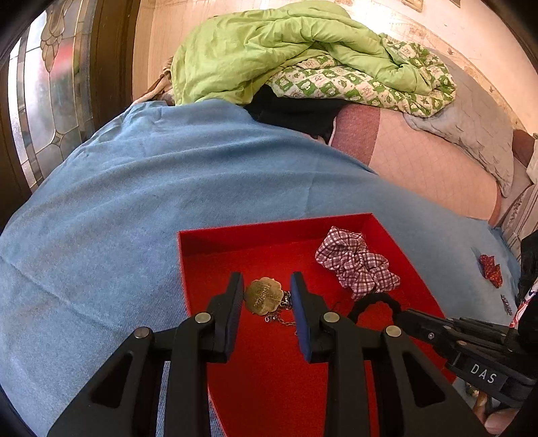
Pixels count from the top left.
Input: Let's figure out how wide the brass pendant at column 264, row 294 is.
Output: around 2 cm
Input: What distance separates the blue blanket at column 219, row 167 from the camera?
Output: around 29 cm
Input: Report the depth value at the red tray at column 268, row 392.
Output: around 11 cm
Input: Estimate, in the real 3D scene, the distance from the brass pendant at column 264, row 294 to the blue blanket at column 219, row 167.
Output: around 23 cm
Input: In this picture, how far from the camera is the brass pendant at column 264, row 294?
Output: around 12 cm
